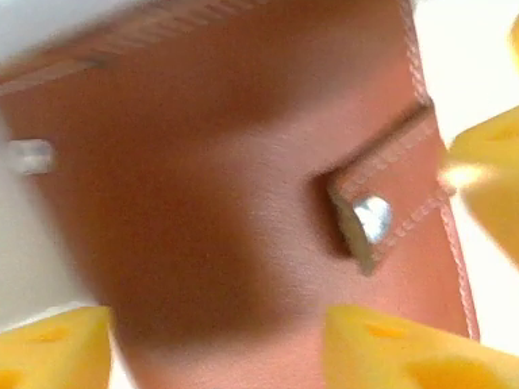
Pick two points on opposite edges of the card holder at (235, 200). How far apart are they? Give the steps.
Actual size ≈ 8.5 cm
Edges: (90, 290), (439, 138)
Size in the image = sqrt((439 - 90)^2 + (290 - 138)^2) = 381 px
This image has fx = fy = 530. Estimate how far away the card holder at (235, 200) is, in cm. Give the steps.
Depth = focal length * actual size / size in the image = 530 * 8.5 / 381 = 11.8 cm
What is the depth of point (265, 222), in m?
0.115
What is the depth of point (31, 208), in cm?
10.9
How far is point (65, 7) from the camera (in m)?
0.104
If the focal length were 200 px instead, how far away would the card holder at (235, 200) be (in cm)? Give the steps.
Depth = focal length * actual size / size in the image = 200 * 8.5 / 381 = 4.5 cm
